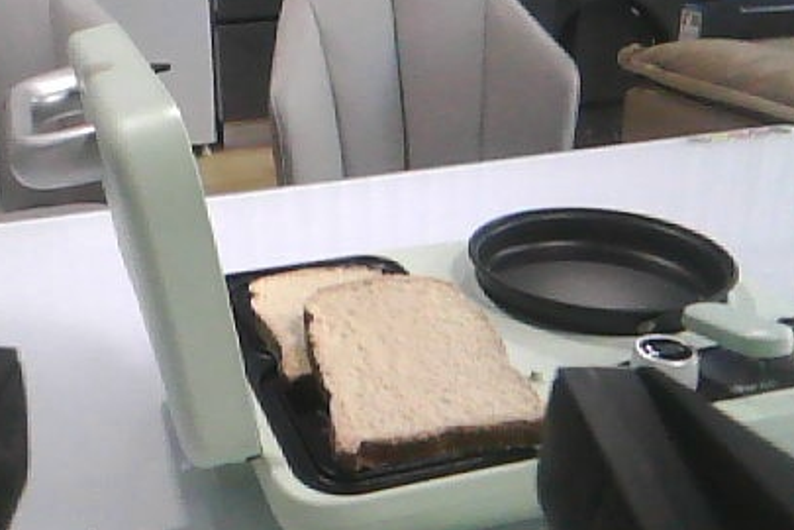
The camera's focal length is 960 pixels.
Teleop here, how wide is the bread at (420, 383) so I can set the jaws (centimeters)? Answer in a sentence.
The bread at (420, 383) measures 9.9 cm across.
